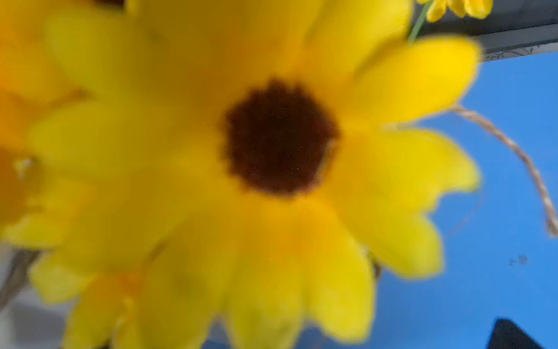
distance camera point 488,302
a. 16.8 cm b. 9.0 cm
a
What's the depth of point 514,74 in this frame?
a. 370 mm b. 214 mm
b
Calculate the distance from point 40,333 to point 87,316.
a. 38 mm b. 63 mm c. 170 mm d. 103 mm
b
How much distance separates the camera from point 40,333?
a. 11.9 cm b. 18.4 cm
a
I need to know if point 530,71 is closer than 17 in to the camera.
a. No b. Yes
b
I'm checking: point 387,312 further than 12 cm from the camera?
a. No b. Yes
b
